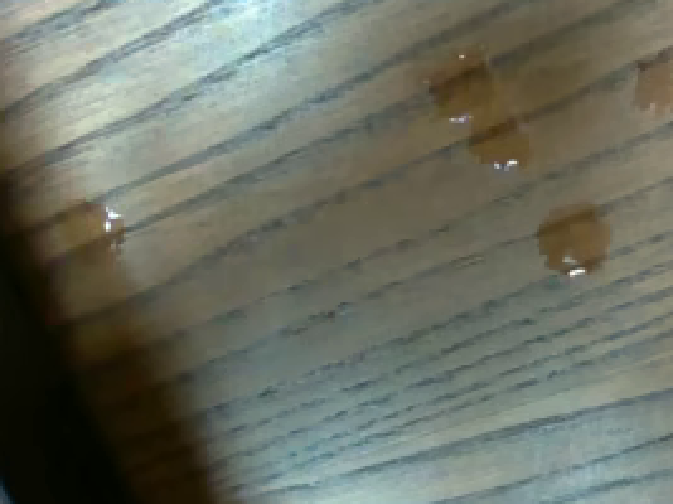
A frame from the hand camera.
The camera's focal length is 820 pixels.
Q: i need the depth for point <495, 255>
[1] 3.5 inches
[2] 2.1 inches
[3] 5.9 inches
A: 3
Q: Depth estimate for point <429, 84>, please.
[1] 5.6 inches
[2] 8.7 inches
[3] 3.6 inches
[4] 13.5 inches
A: 1
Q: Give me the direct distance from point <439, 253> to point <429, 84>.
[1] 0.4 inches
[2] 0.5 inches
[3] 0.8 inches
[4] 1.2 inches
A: 4
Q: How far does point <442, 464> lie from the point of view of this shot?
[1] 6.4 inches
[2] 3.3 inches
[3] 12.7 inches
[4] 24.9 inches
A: 1
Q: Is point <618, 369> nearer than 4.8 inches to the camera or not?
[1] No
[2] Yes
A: 1
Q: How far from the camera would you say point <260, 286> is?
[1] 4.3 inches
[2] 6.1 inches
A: 2
